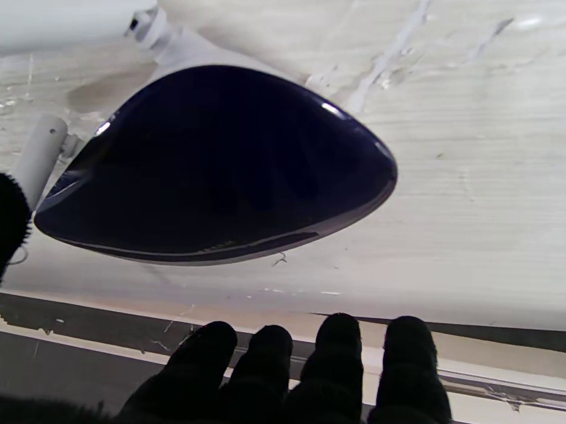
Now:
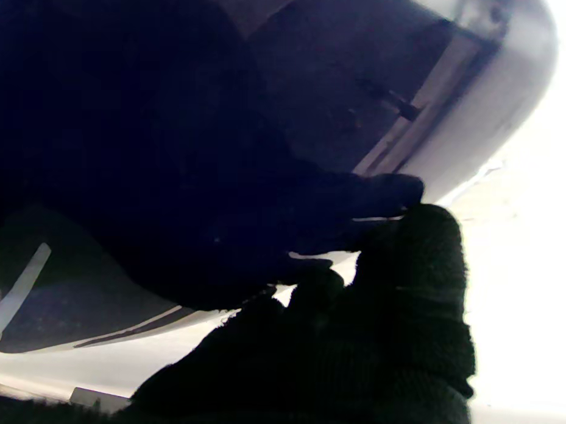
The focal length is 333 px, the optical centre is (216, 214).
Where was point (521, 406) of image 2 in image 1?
[354, 291]
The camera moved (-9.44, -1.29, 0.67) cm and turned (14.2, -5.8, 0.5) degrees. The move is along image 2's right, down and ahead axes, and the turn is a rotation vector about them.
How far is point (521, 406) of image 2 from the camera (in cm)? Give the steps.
Same point in image 1: (354, 291)
Lens distortion: too large to triangulate
Depth by eye ≈ 28.6 cm
